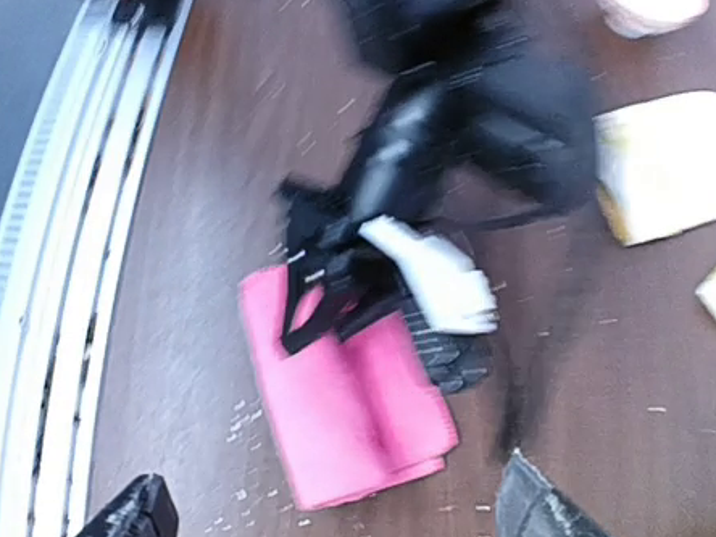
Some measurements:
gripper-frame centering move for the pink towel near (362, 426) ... right 2 cm, down 15 cm
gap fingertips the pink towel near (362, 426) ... 23 cm
